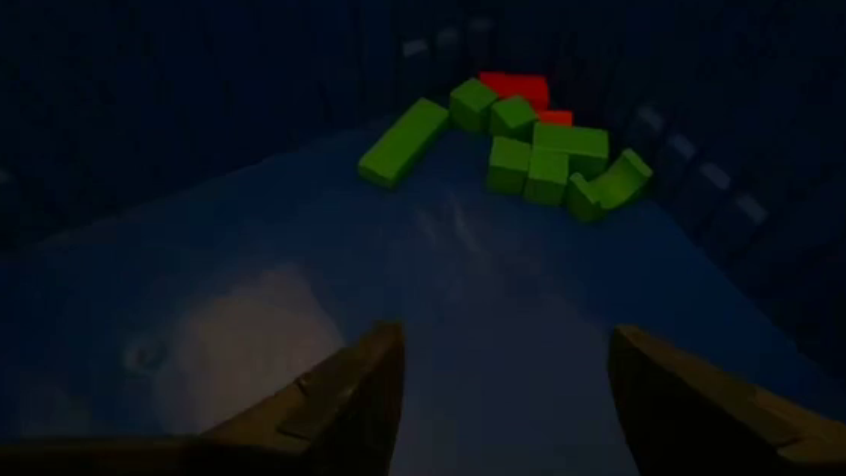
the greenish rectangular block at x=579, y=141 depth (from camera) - 38.9 centimetres
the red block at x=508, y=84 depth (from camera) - 43.2 centimetres
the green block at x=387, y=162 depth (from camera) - 37.7 centimetres
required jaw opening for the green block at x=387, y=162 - 3.3 centimetres
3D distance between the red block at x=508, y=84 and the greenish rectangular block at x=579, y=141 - 9.1 centimetres
